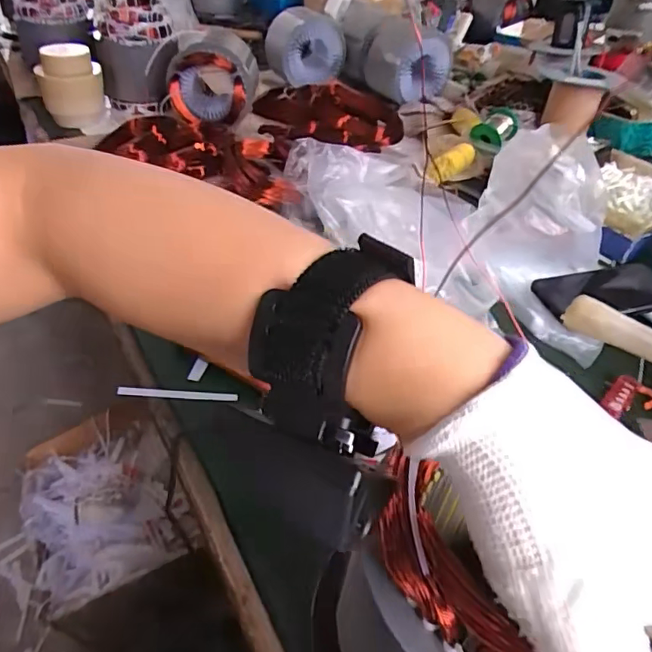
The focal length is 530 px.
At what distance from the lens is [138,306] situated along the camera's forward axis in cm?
20.3

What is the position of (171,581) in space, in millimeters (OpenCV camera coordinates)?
(-294, 484, 990)

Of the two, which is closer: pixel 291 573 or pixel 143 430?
pixel 291 573

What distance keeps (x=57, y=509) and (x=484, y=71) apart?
141.6cm

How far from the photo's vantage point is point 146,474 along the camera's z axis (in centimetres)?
108.6

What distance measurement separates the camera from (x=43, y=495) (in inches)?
40.49

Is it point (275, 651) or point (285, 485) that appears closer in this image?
point (275, 651)

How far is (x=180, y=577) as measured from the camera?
3.268 ft

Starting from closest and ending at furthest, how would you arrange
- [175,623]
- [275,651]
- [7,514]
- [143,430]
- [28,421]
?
[275,651], [175,623], [143,430], [7,514], [28,421]

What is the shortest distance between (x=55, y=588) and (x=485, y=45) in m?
1.537

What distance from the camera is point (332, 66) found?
1.358 m

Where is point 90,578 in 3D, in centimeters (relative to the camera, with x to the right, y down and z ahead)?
(-41.1, 43.9, 89.7)

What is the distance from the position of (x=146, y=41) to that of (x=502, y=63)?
2.873 feet

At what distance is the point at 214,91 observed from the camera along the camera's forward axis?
108.6cm

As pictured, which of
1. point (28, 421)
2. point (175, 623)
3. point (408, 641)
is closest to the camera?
point (408, 641)

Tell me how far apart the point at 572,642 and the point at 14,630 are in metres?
1.298

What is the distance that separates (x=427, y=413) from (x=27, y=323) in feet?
5.546

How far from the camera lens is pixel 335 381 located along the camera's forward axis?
0.169 metres

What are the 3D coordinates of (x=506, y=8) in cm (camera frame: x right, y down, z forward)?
(57.3, -101.8, 174.8)

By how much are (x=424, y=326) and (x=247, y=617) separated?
30.1cm

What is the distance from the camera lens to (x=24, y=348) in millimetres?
1566

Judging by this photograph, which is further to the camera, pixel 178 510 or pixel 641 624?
pixel 178 510

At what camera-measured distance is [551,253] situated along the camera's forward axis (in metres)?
0.686
